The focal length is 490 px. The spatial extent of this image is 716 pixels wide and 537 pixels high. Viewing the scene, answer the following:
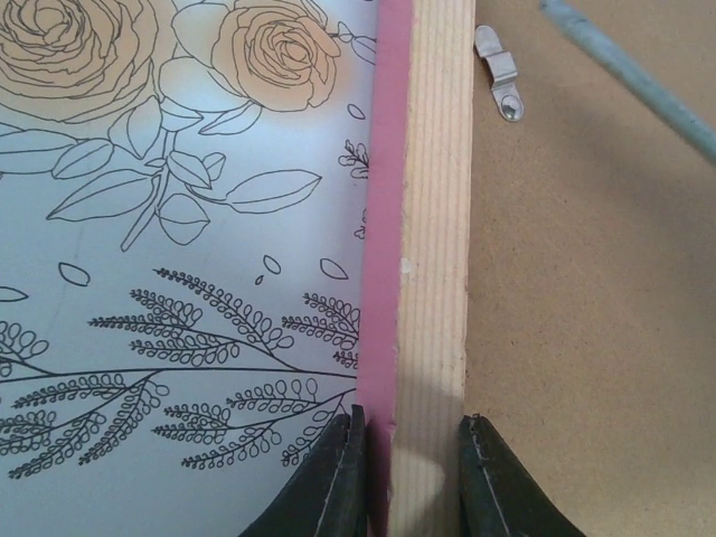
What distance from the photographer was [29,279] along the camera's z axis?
86 millimetres

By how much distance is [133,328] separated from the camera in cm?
9.1

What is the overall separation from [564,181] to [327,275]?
0.069 metres

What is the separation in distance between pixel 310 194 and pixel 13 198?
0.170ft

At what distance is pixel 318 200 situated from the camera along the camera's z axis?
0.106 m

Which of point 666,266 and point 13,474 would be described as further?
point 666,266

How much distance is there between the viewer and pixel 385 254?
9.7cm

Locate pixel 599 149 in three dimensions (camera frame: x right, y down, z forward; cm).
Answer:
(6.7, -3.3, 12.9)

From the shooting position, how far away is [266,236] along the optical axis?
10.1 cm

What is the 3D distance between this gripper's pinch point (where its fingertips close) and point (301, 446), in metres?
0.022

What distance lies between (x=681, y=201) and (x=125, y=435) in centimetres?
15.7

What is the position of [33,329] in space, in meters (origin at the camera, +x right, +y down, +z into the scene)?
(-0.054, 0.010, 0.086)

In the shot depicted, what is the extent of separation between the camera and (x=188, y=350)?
3.70 inches

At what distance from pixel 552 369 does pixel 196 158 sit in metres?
0.095

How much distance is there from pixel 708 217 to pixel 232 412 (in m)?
0.150

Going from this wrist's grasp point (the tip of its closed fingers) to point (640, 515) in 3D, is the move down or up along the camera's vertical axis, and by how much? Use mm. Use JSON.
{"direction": "down", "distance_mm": 30}

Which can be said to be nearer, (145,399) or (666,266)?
(145,399)

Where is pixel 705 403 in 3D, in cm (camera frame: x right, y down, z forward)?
(10.1, 3.9, 13.1)

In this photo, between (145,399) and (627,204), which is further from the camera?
(627,204)

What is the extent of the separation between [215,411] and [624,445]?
0.102 metres

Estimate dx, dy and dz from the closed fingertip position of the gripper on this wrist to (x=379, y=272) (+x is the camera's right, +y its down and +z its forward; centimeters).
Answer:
(-0.6, -3.3, 0.3)

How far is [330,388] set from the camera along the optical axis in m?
0.103

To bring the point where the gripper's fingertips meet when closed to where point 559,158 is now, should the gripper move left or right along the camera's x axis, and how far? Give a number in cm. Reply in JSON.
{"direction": "right", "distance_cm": 4.3}

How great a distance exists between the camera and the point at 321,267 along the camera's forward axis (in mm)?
105

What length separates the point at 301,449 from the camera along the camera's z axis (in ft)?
0.326
